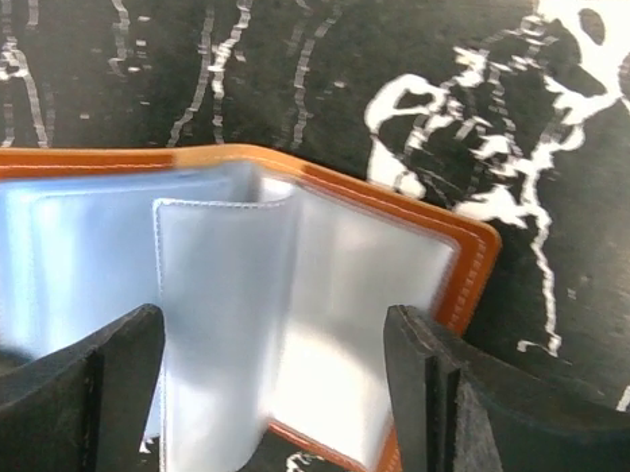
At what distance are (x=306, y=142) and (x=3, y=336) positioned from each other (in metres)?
0.100

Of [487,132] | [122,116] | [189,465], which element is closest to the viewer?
[487,132]

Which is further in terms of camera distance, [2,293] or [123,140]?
[123,140]

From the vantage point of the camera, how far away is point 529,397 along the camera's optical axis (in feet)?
0.262

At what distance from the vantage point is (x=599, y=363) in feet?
0.496

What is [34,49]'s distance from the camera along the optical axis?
0.192 m

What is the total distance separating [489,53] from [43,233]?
120 mm

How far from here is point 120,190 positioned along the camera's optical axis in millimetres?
131

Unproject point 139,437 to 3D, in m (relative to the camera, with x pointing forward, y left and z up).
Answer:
(0.120, 0.041, -0.047)

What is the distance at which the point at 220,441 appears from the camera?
0.549ft

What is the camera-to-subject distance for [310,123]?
0.162 m

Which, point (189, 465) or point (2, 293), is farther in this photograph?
point (189, 465)

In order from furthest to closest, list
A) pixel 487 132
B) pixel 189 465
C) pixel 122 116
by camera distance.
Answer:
pixel 122 116 > pixel 189 465 > pixel 487 132

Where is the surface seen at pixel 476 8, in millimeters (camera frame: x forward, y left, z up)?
(136, -41, 57)

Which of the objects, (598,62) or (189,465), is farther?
(189,465)

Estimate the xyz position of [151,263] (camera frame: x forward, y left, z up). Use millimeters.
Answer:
(142, 44, -7)

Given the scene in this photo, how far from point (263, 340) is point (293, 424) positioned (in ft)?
0.144

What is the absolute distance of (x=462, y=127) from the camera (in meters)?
0.146

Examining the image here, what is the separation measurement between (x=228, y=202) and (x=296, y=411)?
8.6cm

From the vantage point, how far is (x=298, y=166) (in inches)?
6.12

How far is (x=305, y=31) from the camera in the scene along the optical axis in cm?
15.4

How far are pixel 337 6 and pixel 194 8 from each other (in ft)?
0.152

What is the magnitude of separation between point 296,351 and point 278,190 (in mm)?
56
